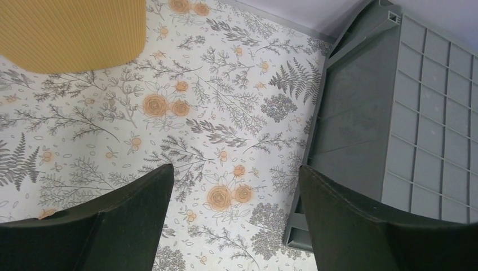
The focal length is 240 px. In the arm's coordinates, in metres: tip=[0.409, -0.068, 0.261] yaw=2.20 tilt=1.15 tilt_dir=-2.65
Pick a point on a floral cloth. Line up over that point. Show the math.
Floral cloth: at (203, 107)
Spot straight below the gripper: (190, 188)
Offset right in the image ≈ 0.013 m
Offset up in the image ≈ 0.137 m
Image right, in the arm's axes = (cos(yaw), sin(yaw)) = (cos(2.20), sin(2.20)) = (-0.589, 0.808)
Image up, in the arm's axes = (-sin(yaw), cos(yaw)) = (-0.808, -0.589)
Move = offset right · image right + offset up · image up = 0.013 · (-0.589, 0.808) + 0.137 · (-0.808, -0.589) = (-0.118, -0.070) m
Target = tip + move = (0.409, -0.068) + (-0.118, -0.070) = (0.291, -0.138) m
Length of the move = √((-0.118)² + (-0.070)²) = 0.137 m
Lined up already (within 0.02 m)? 0.137 ≥ 0.02, so no
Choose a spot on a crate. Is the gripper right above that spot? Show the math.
Crate: at (392, 145)
Spot straight below the gripper: (190, 188)
Offset right in the image ≈ 0.234 m
Offset up in the image ≈ 0.051 m
Image right, in the arm's axes = (cos(yaw), sin(yaw)) = (cos(2.20), sin(2.20)) = (-0.589, 0.808)
Image up, in the arm's axes = (-sin(yaw), cos(yaw)) = (-0.808, -0.589)
Move = offset right · image right + offset up · image up = 0.234 · (-0.589, 0.808) + 0.051 · (-0.808, -0.589) = (-0.179, 0.159) m
Target = tip + move = (0.409, -0.068) + (-0.179, 0.159) = (0.230, 0.091) m
Length of the move = √((-0.179)² + 0.159²) = 0.239 m
Lined up (within 0.02 m)? 0.239 ≥ 0.02, so no
